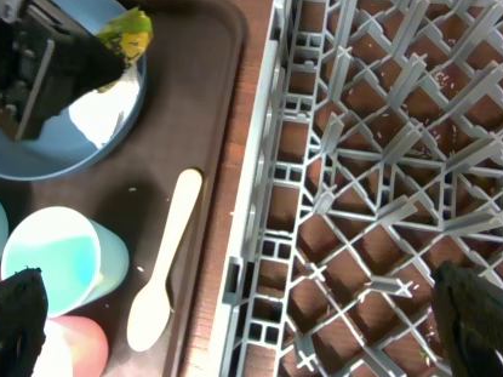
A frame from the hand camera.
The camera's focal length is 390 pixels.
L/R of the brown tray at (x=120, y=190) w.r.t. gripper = left
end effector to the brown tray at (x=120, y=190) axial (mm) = 258
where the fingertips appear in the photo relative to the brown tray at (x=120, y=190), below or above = below
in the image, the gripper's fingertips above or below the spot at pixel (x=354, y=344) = above
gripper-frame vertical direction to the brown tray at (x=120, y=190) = down
